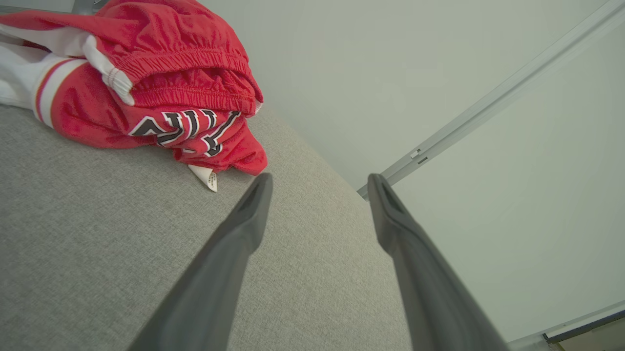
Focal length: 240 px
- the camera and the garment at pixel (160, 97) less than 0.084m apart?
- Nope.
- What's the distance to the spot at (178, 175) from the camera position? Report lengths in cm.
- Roughly 22.9cm.
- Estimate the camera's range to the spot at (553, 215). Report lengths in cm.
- Roughly 77.4cm.
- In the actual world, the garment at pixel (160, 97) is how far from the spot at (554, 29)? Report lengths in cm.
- Roughly 88.5cm.
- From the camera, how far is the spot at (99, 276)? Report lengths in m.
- Roughly 0.150m.
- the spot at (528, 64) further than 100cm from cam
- Nope.
